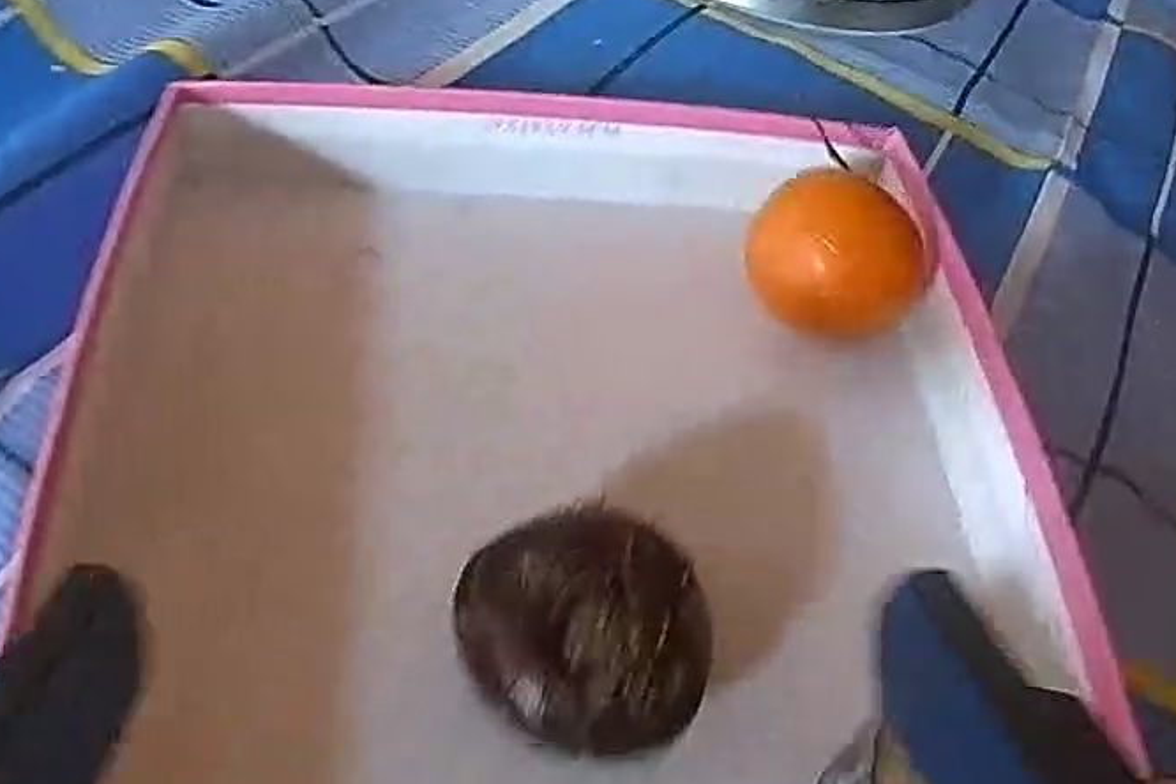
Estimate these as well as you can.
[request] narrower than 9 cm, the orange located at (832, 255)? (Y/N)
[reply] Y
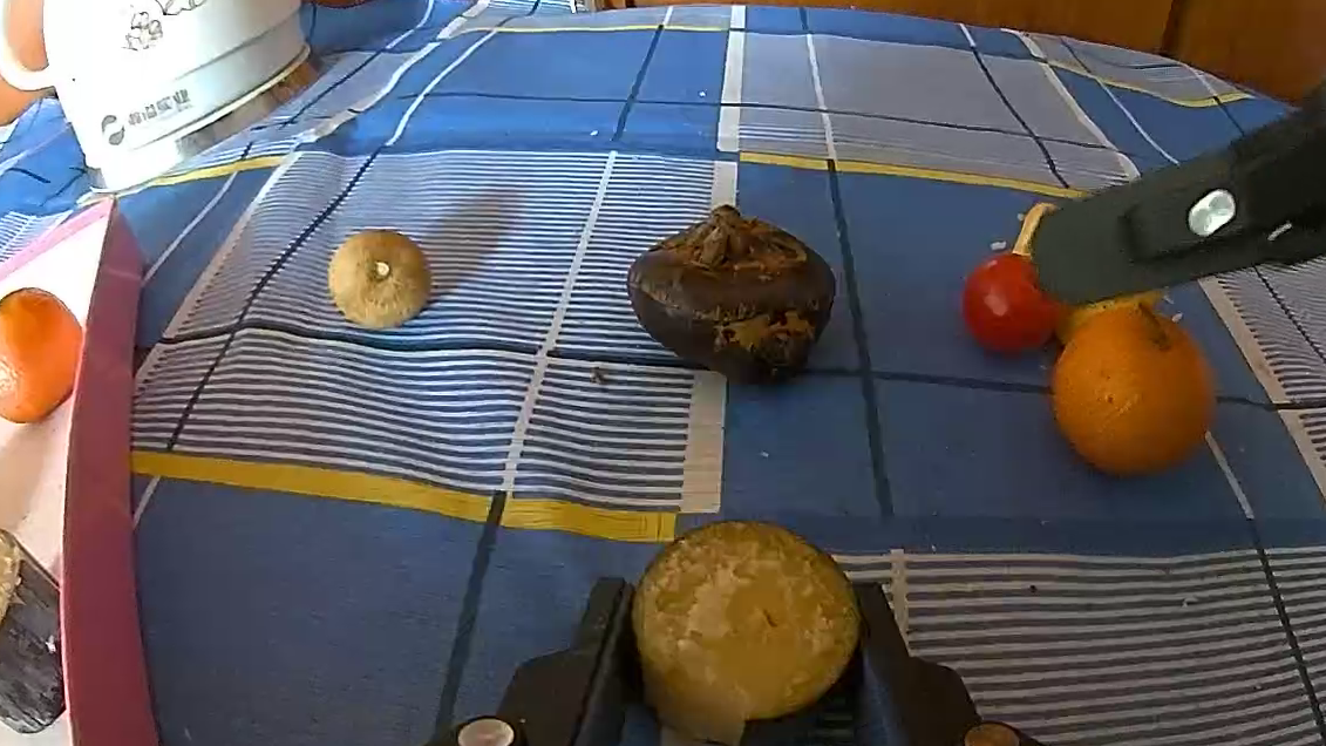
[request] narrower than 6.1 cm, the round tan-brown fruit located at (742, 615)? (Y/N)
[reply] Y
